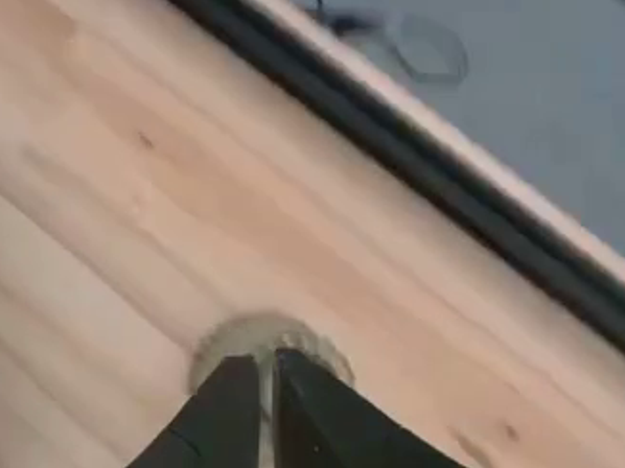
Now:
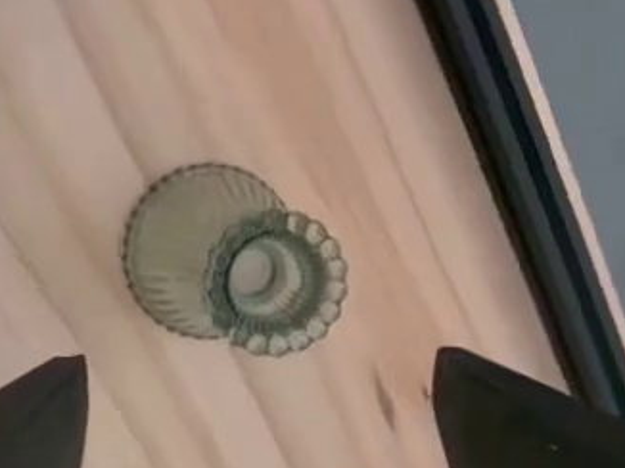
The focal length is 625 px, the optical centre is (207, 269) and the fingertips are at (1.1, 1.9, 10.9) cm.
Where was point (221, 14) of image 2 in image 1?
[193, 208]
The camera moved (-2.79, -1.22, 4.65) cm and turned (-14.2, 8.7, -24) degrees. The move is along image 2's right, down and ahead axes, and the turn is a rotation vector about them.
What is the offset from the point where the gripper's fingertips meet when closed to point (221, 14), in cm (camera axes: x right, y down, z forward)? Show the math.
Same point in image 1: (193, 208)
Lens distortion: small
Without the rotation = (193, 208) rotated by (14.2, -8.7, 24) degrees = (158, 26)
Disparity in x = 158 − 221 = -63 px
Pixels from centre = 158 − 207 = -49 px
Depth = (focal length × move right − pixels from centre × move ahead) / disparity = (625 × (-2.79) − (-49) × 4.65) / (-63) = (-1743.75 − (-227.85)) / (-63) = -1515.9 / (-63) = 24.1 cm
Right of the camera = (x − centre x) × depth / focal length = (221 − 207) × 24.1 / 625 = 0.5 cm
Down from the camera = (y − centre y) × depth / focal length = (14 − 269) × 24.1 / 625 = -9.8 cm
Offset = (right, down, depth) − fingertips = (0.5, -9.8, 24.1) − (1.1, 1.9, 10.9) = (-0.6, -11.7, 13.2) cm
Is that point where the fingertips would close? no
